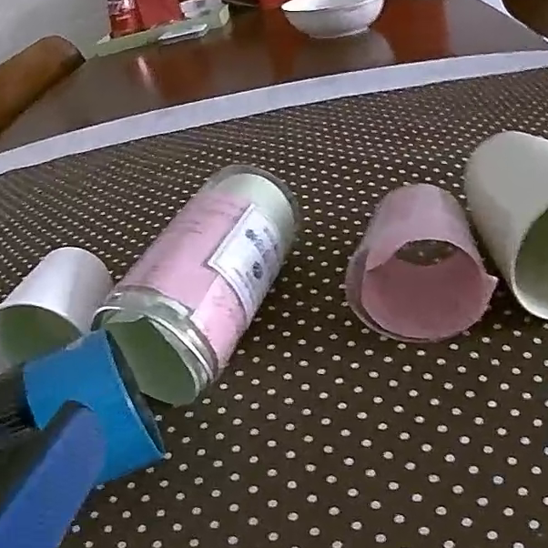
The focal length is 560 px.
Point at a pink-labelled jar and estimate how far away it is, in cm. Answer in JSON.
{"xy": [178, 312], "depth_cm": 24.9}
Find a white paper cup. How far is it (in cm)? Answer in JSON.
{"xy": [47, 312], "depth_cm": 25.3}
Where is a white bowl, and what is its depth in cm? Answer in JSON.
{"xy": [330, 13], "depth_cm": 80.0}
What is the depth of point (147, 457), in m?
0.222
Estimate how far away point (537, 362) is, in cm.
26.0
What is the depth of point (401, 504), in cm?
21.1
